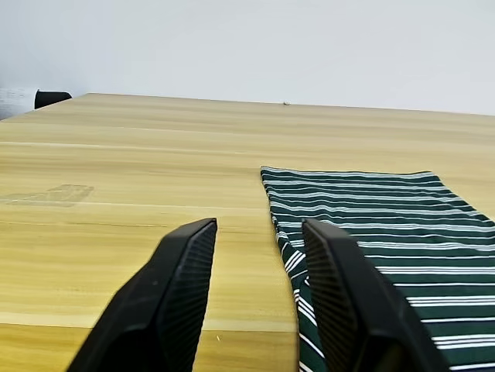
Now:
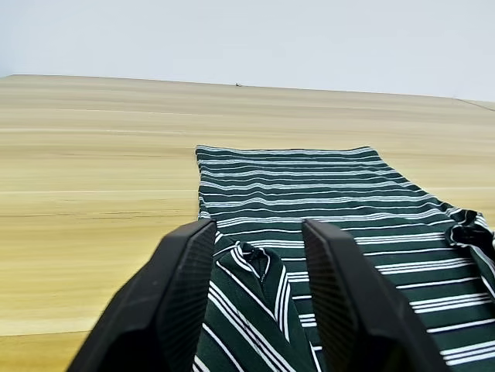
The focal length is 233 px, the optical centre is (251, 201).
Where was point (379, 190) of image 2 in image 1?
[446, 218]
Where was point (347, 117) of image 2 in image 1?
[401, 138]
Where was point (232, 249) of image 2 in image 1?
hidden
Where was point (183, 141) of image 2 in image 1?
[248, 161]
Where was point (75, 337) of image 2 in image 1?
hidden
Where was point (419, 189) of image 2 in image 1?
[487, 219]
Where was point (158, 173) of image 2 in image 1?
[230, 191]
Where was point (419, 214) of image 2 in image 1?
[490, 245]
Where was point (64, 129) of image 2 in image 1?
[146, 148]
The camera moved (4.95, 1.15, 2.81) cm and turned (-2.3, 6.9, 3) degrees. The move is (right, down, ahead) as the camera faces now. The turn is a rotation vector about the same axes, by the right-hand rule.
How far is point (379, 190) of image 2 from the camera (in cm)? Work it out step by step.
Match in image 1: (446, 218)
Lens distortion: small
Corrected for the turn = (446, 218) rotated by (2.3, -6.9, -3) degrees = (403, 199)
Disparity in x = 403 - 379 = 24 px
Pixels from centre = 403 - 251 = 152 px
Depth = (focal length * move right - pixels from centre * move ahead) / disparity = (233 * 4.95 - 152 * 2.81) / 24 = (1153.35 - 427.12) / 24 = 726.23 / 24 = 30.3 cm
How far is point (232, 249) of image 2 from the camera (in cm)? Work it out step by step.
Match in image 1: hidden, so can't triangulate
Depth by eye ≈ 18.5 cm
